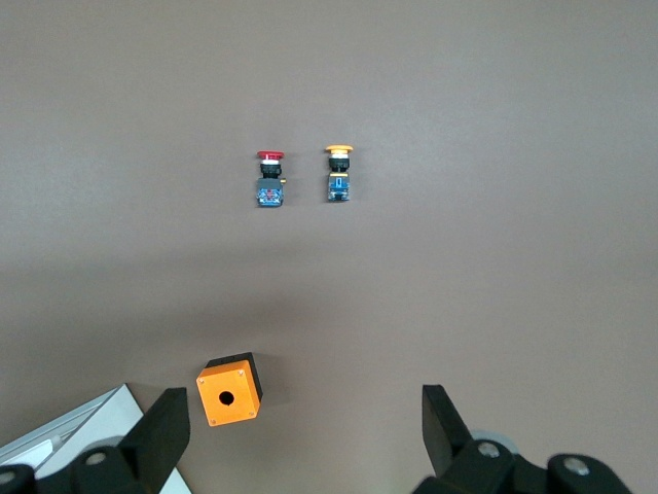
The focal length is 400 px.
Point (x=183, y=224) has a depth from the camera of 60 cm.
Relative to the camera, point (x=481, y=21) sits at a depth of 56 cm.
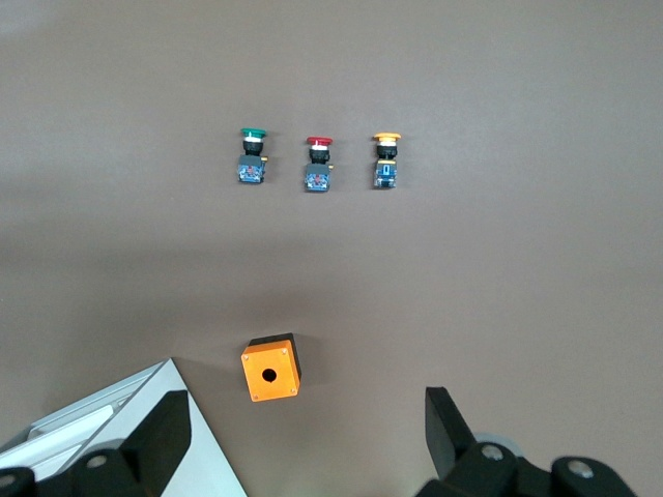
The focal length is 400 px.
Point (x=69, y=363) has a depth from the camera of 68 cm.
Relative to the camera, point (x=214, y=81) sits at a depth of 59 cm.
